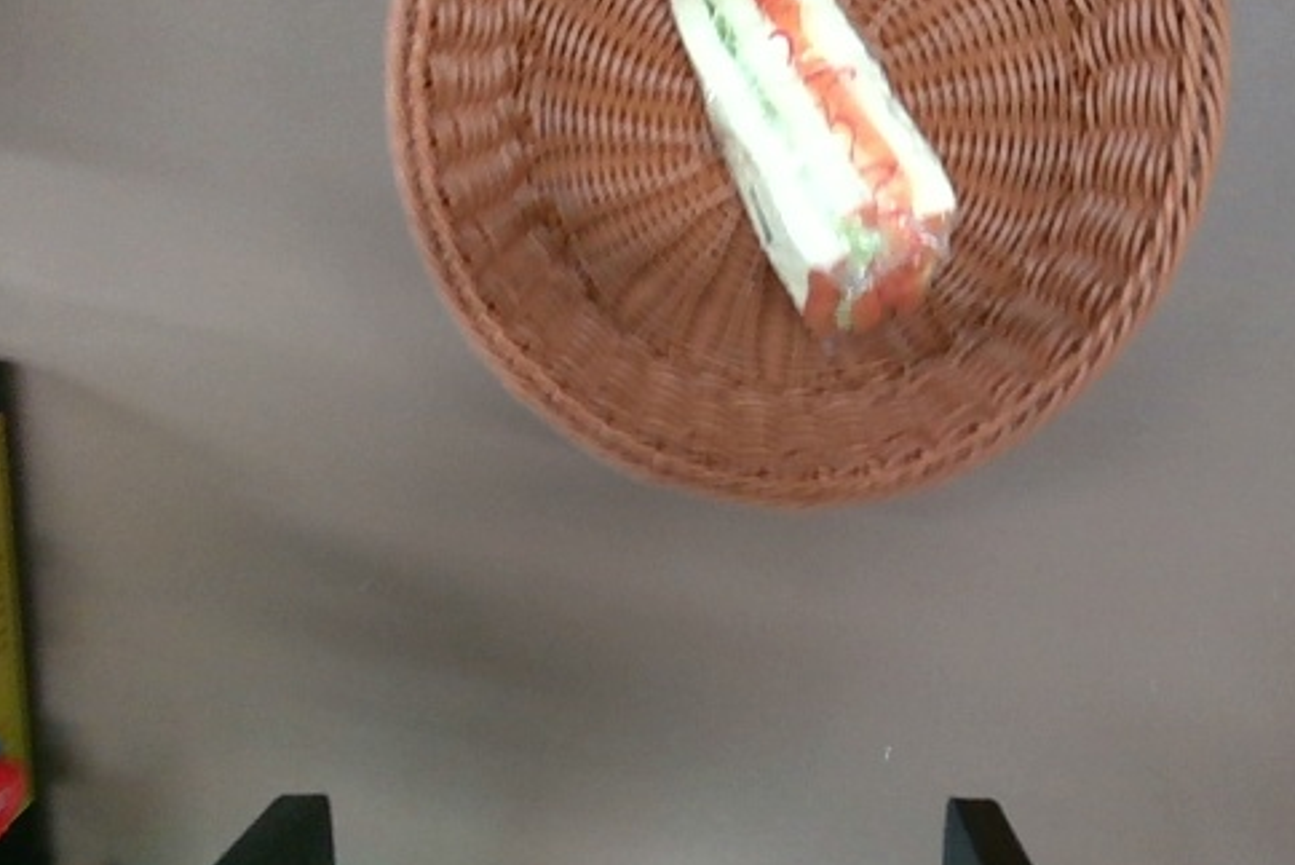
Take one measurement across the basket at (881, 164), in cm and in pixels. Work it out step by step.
Physical size ≈ 29.0 cm
Edges: (397, 164), (1213, 164)
Size in pixels = 1213 - 397 = 816 px
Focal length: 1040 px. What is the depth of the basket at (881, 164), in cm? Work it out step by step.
Distance = focal length * physical size / size in pixels = 1040 * 29.0 / 816 = 37.0 cm
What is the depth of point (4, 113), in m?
0.439
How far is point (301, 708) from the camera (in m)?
0.544
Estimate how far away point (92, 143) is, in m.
0.441
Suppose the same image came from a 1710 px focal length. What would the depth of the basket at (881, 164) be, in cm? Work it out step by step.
Distance = focal length * physical size / size in pixels = 1710 * 29.0 / 816 = 60.8 cm
